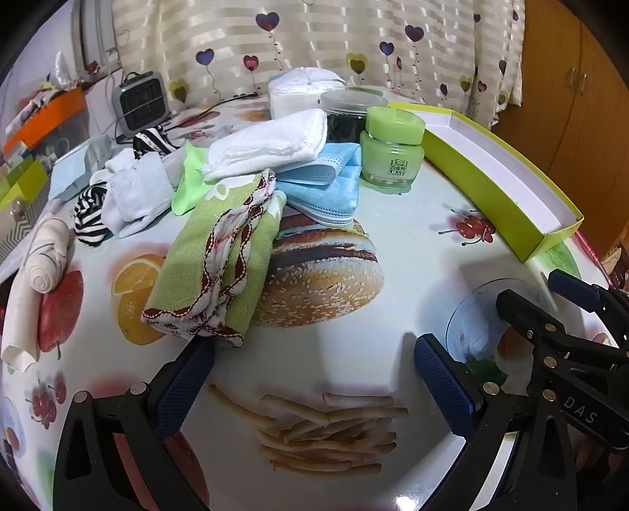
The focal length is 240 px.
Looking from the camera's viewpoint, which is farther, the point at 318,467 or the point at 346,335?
the point at 346,335

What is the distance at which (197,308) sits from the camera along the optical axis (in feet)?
0.286

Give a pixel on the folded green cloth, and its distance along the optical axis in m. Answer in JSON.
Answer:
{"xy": [220, 252], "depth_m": 0.101}

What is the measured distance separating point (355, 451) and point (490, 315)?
4.35 inches

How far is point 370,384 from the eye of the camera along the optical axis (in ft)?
0.333

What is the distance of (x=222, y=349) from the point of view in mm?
112

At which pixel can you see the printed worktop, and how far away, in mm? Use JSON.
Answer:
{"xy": [354, 354], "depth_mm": 111}

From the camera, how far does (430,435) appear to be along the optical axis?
0.083m

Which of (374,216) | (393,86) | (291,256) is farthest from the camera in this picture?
(393,86)

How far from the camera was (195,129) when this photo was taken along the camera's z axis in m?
0.308

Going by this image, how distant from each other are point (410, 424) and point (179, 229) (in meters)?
0.195

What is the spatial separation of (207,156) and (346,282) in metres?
0.146

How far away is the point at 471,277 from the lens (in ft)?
0.450

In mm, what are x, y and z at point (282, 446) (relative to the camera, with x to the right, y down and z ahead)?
(-14, 78, 84)

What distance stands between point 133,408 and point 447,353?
118 millimetres

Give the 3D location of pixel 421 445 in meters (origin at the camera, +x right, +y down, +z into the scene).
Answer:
(0.049, 0.082, 0.080)

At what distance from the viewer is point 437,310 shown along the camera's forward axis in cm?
12.4

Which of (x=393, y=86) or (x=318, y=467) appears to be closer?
(x=318, y=467)

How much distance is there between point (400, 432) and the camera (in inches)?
3.39
